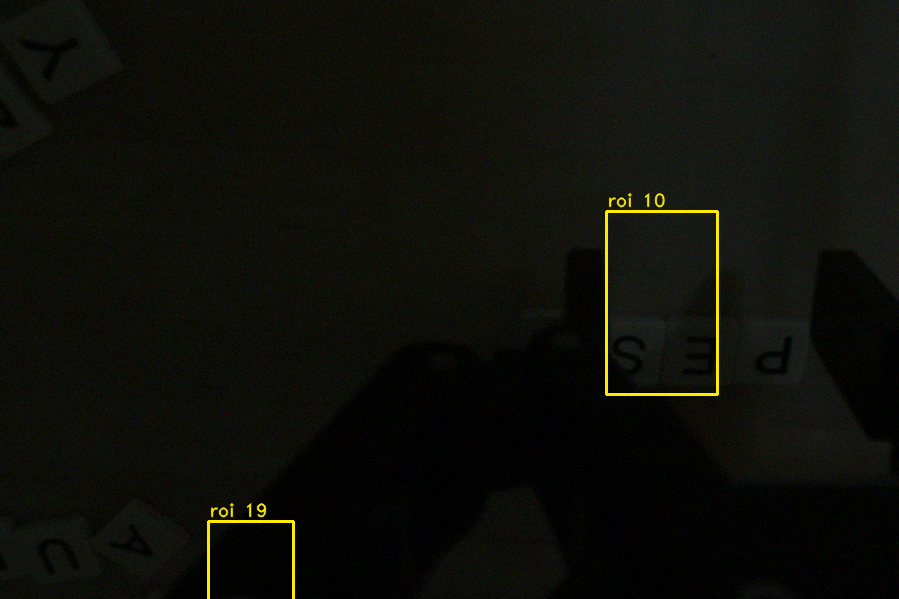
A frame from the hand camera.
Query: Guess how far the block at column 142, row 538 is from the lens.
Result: Maybe 0.22 m.
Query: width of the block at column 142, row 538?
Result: About 0.02 m across.
